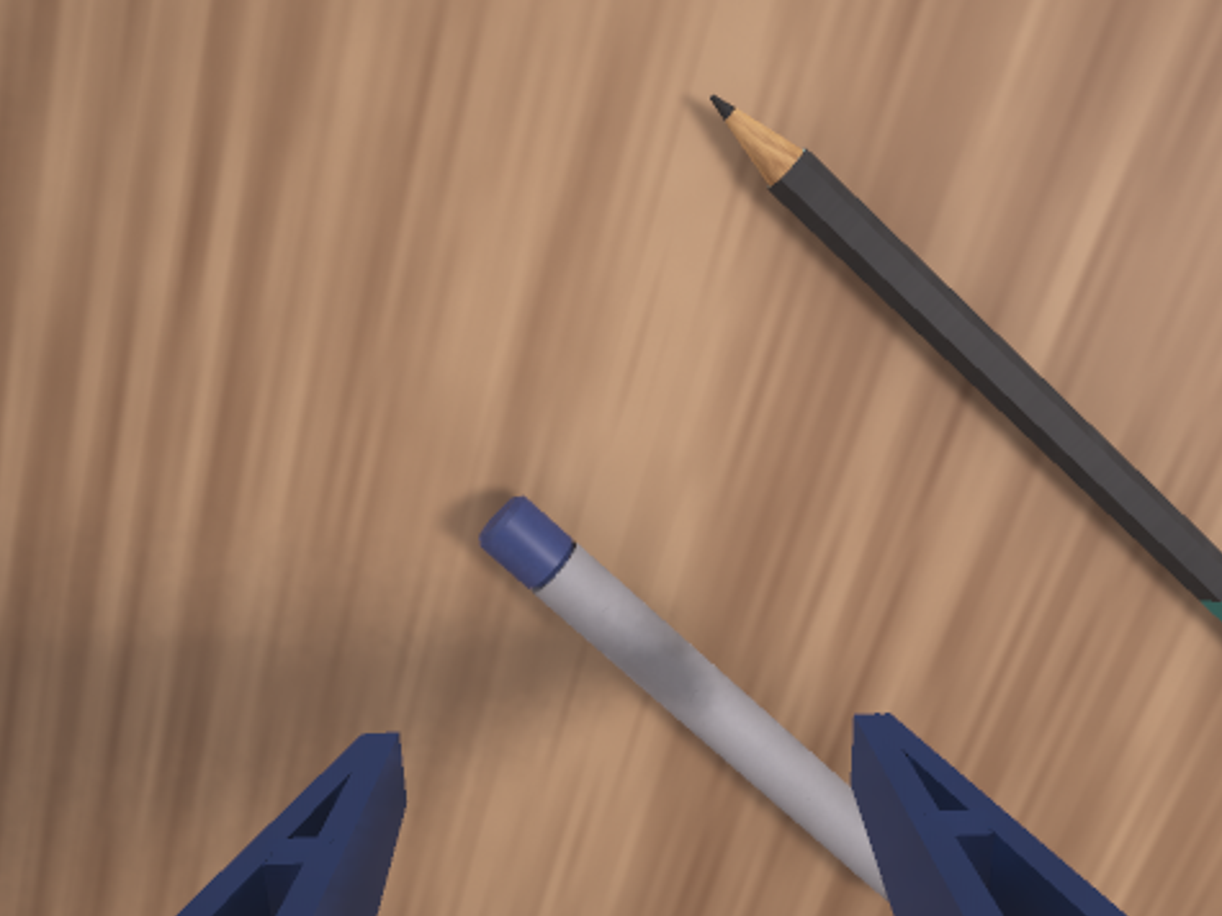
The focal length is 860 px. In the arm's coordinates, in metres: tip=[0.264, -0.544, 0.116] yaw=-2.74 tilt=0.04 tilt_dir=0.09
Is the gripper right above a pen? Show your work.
Pen: at (680, 680)
Going straight down, the gripper lands at: (631, 657)
Offset right in the image ≈ 0.007 m
Offset up in the image ≈ -0.004 m
Image right, in the arm's axes = (cos(yaw), sin(yaw)) = (cos(-2.74), sin(-2.74)) = (-0.920, -0.391)
Image up, in the arm's axes = (-sin(yaw), cos(yaw)) = (0.391, -0.920)
Move = offset right × image right + offset up × image up = 0.007 × (-0.920, -0.391) + (-0.004) × (0.391, -0.920) = (-0.008, 0.001) m
New position = tip + move = (0.264, -0.544) + (-0.008, 0.001) = (0.256, -0.543) m
Length of the move = √((-0.008)² + 0.001²) = 0.008 m
Lined up (within 0.02 m)? 0.008 < 0.02, so yes
